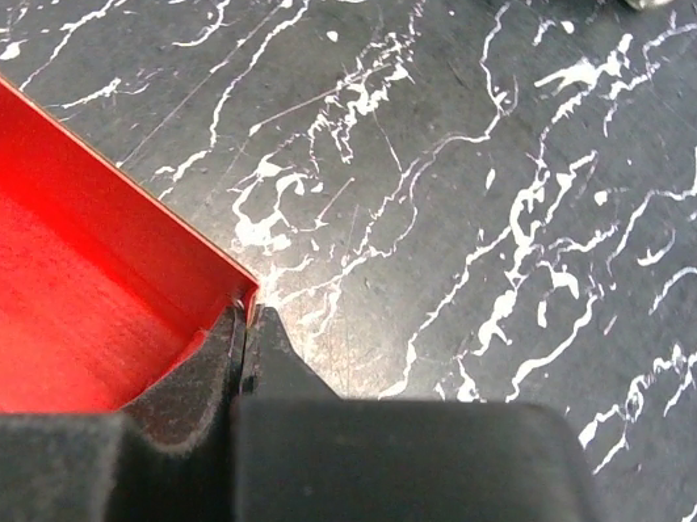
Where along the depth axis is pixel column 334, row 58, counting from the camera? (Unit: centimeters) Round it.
27 cm.

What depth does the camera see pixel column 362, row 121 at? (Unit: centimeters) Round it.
27 cm.

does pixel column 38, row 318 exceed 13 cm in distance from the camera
Yes.

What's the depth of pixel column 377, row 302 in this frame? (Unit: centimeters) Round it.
26 cm.

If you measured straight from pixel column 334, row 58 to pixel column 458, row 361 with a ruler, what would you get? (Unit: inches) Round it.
6 in.

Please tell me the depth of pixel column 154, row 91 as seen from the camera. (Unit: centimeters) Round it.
25 cm.

